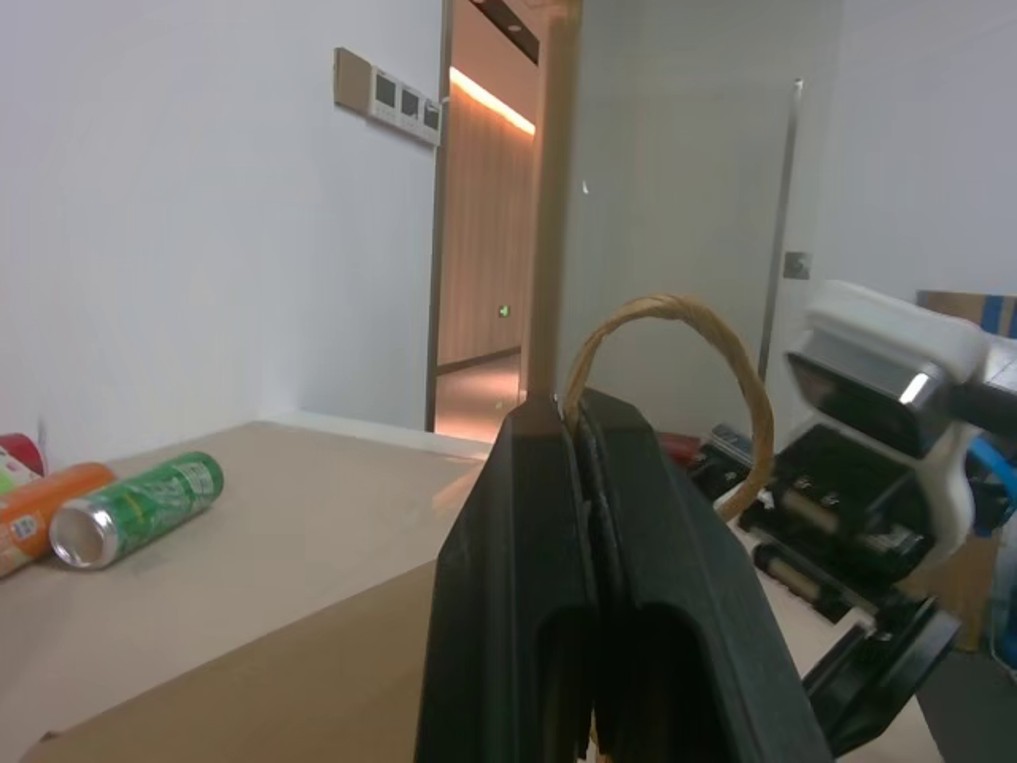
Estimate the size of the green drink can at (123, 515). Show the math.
True size ~ 14.4 cm
Opposite edges: (54, 550), (219, 468)
Size in pixels = sqrt((219 - 54)**2 + (550 - 468)**2) = 184 px
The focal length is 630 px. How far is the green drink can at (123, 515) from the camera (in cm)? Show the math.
Distance from the camera = focal length * true size / size in pixels = 630 * 14.4 / 184 = 49.3 cm
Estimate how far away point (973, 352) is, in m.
0.155
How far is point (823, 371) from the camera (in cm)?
16.4
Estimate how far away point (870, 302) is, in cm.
16.4
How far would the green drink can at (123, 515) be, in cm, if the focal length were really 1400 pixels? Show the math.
Distance from the camera = focal length * true size / size in pixels = 1400 * 14.4 / 184 = 109.6 cm
